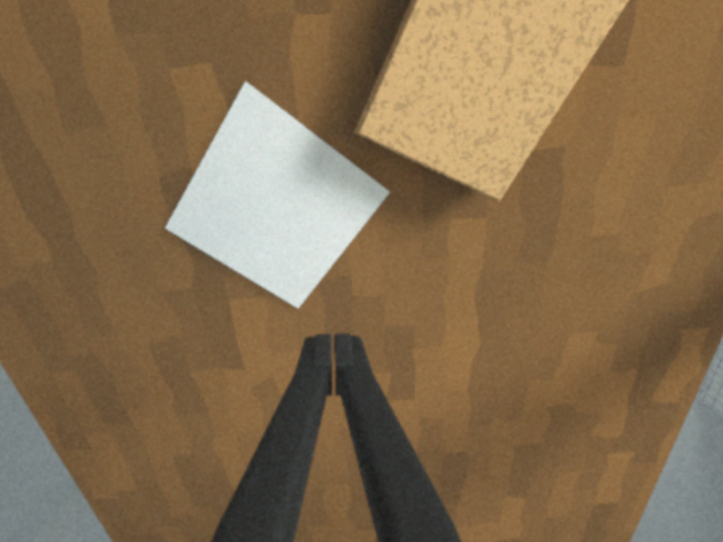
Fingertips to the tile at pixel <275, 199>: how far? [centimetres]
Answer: 11 centimetres.
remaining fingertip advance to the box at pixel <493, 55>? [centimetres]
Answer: 7 centimetres.
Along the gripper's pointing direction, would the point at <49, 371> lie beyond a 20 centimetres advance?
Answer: No.
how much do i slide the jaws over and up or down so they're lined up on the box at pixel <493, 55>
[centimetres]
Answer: Right by 7 centimetres / up by 11 centimetres.
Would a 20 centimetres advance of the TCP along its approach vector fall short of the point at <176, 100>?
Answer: No.
